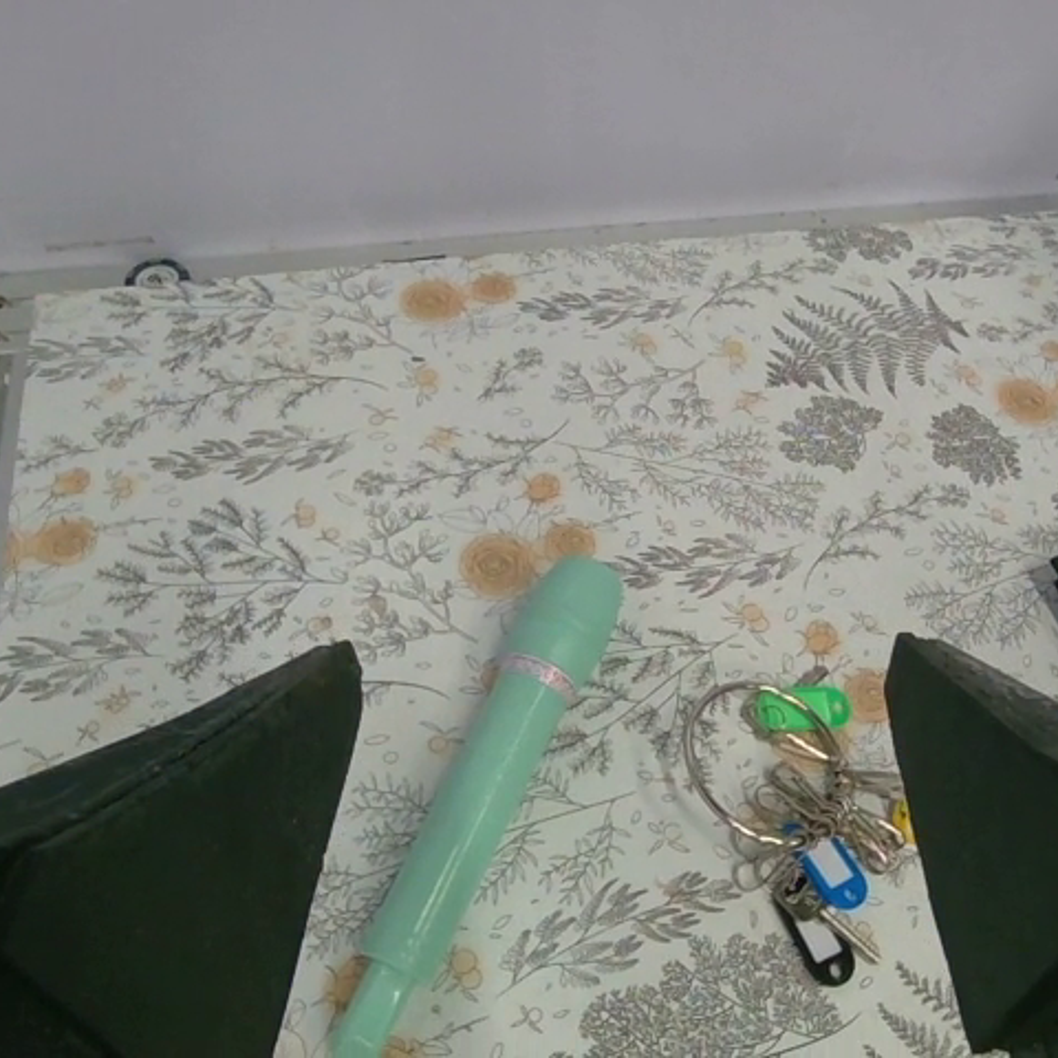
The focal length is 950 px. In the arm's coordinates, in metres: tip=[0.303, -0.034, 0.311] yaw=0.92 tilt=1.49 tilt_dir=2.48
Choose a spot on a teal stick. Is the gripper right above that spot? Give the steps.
Teal stick: at (567, 622)
Spot straight below the gripper: (559, 998)
Offset right in the image: about -0.005 m
Offset up in the image: about 0.153 m
Image right, in the arm's axes = (cos(yaw), sin(yaw)) = (cos(0.92), sin(0.92)) = (0.606, 0.796)
Image up, in the arm's axes = (-sin(yaw), cos(yaw)) = (-0.796, 0.606)
Move = offset right * image right + offset up * image up = -0.005 * (0.606, 0.796) + 0.153 * (-0.796, 0.606) = (-0.125, 0.089) m
Target = tip + move = (0.303, -0.034) + (-0.125, 0.089) = (0.178, 0.055) m
Distance to move = sqrt((-0.125)^2 + 0.089^2) = 0.153 m
Lined up (within 0.02 m)? 0.153 >= 0.02, so no
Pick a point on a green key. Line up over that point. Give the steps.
Green key: at (781, 717)
Spot straight below the gripper: (559, 998)
Offset right in the image: about 0.103 m
Offset up in the image: about 0.127 m
Image right, in the arm's axes = (cos(yaw), sin(yaw)) = (cos(0.92), sin(0.92)) = (0.606, 0.796)
Image up, in the arm's axes = (-sin(yaw), cos(yaw)) = (-0.796, 0.606)
Move = offset right * image right + offset up * image up = 0.103 * (0.606, 0.796) + 0.127 * (-0.796, 0.606) = (-0.039, 0.159) m
Target = tip + move = (0.303, -0.034) + (-0.039, 0.159) = (0.264, 0.125) m
Distance to move = sqrt((-0.039)^2 + 0.159^2) = 0.164 m
Lined up to begin with (within 0.02 m)? 0.164 >= 0.02, so no
